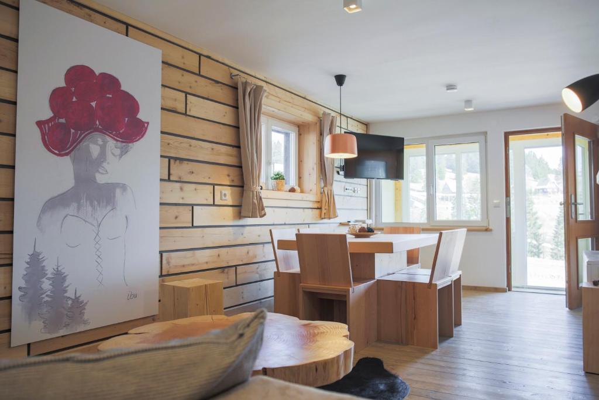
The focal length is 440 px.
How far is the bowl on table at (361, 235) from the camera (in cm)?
377.3
